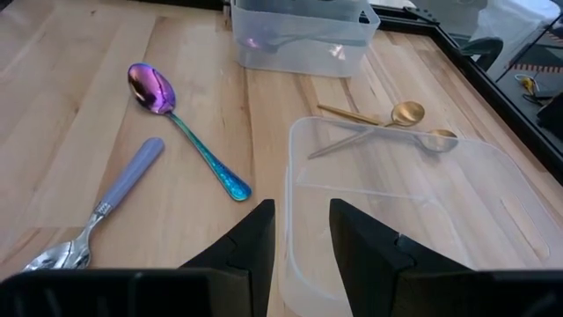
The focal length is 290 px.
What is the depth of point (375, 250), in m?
0.07
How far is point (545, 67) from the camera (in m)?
2.67
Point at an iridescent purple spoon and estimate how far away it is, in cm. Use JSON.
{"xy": [149, 84], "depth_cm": 30.7}
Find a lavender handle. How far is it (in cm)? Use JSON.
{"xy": [151, 149], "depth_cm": 27.7}
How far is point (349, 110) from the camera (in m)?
0.38
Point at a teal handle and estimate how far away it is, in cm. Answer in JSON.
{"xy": [237, 188], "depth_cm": 26.6}
